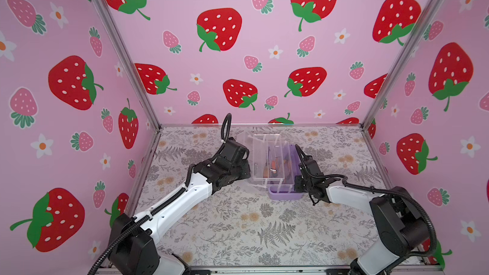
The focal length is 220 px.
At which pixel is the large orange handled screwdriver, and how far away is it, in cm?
(274, 173), 91.2 cm
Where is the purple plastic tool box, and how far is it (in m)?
(282, 156), 0.912 m
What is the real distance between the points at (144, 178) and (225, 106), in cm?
53.3
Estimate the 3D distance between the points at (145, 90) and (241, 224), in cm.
79.4
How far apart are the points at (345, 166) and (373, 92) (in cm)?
40.6
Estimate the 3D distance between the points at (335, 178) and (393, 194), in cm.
19.1
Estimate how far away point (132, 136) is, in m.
1.04
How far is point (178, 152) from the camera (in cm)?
112.9
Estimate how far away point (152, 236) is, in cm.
43.0
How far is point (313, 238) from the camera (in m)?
0.85
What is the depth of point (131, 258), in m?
0.42
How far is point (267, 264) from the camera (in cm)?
79.5
